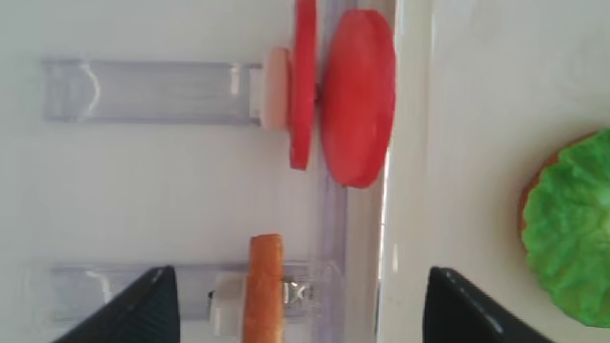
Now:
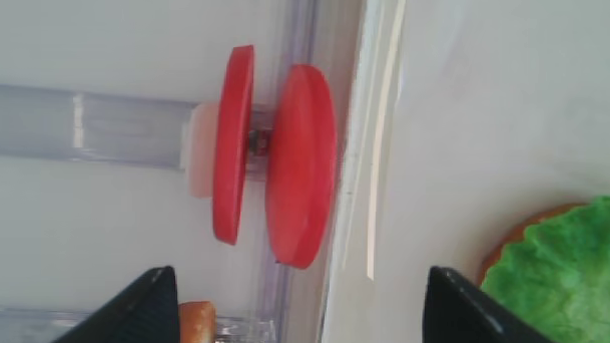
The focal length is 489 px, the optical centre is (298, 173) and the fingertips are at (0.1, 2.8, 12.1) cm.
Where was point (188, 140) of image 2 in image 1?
[260, 85]
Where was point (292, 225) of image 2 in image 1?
[357, 147]
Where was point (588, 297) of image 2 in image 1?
out of view
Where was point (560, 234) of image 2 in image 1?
[592, 154]
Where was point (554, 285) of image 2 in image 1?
[591, 203]
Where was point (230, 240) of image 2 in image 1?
[303, 166]
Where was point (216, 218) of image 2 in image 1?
[292, 148]
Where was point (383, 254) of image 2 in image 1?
[430, 187]
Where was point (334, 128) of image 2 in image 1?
[394, 57]
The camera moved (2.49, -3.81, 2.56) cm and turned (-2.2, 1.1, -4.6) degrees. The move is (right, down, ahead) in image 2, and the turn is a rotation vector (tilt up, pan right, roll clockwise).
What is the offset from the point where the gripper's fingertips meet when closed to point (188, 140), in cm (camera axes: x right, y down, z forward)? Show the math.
Same point in image 1: (260, 85)
Lens distortion: small
Without the rotation = (260, 85) rotated by (2.2, -1.1, 4.6) degrees = (258, 62)
Disparity in y = 62 - 140 = -78 px
Pixels from centre = 62 - 173 = -111 px
Depth = (focal length * move down - pixels from centre * move ahead) / disparity = (489 * (-3.81) - (-111) * 2.56) / (-78) = (-1863.09 - (-284.16)) / (-78) = -1578.93 / (-78) = 20.2 cm
Right of the camera = (x - centre x) * depth / focal length = (188 - 298) * 20.2 / 489 = -4.5 cm
Down from the camera = (y - centre y) * depth / focal length = (140 - 173) * 20.2 / 489 = -1.4 cm
Offset = (right, down, depth) - fingertips = (-4.5, -1.4, 20.2) - (0.1, 2.8, 12.1) = (-4.6, -4.2, 8.1) cm
Would the fingertips close on that exact spot? no
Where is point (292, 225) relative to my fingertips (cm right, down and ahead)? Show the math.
Same point in image 1: (357, 147)
Lens distortion: small
Without the rotation = (357, 147) rotated by (2.2, -1.1, 4.6) degrees = (350, 133)
Disparity in y = 133 - 225 = -92 px
Pixels from centre = 133 - 173 = -40 px
Depth = (focal length * move down - pixels from centre * move ahead) / disparity = (489 * (-3.81) - (-40) * 2.56) / (-92) = (-1863.09 - (-102.4)) / (-92) = -1760.69 / (-92) = 19.1 cm
Right of the camera = (x - centre x) * depth / focal length = (292 - 298) * 19.1 / 489 = -0.2 cm
Down from the camera = (y - centre y) * depth / focal length = (225 - 173) * 19.1 / 489 = 2.0 cm
Offset = (right, down, depth) - fingertips = (-0.2, 2.0, 19.1) - (0.1, 2.8, 12.1) = (-0.3, -0.8, 7.0) cm
Would the fingertips close on that exact spot? no
